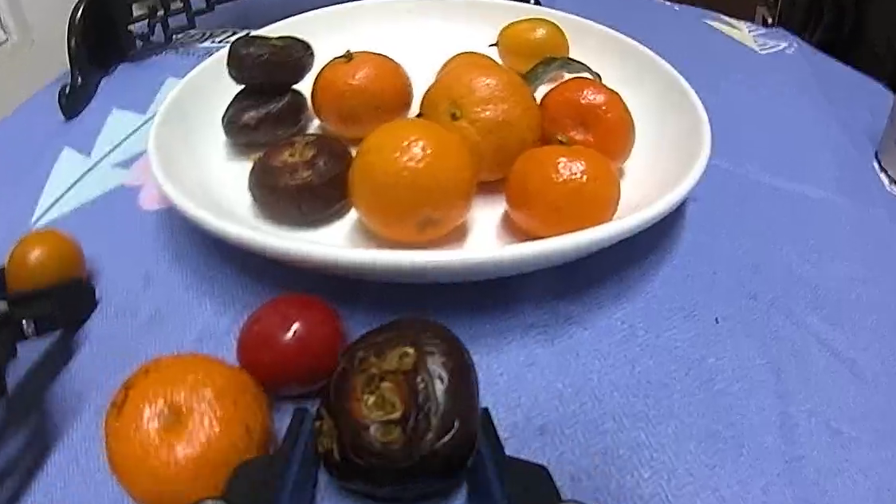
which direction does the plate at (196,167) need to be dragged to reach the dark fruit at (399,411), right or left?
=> right
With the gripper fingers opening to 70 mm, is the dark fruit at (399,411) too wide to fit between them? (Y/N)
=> N
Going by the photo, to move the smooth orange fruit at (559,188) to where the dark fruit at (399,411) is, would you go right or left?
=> left
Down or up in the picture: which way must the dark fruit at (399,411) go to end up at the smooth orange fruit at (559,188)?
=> up
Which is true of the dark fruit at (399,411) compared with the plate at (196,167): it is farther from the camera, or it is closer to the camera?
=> closer
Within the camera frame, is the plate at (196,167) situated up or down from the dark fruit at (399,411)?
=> up
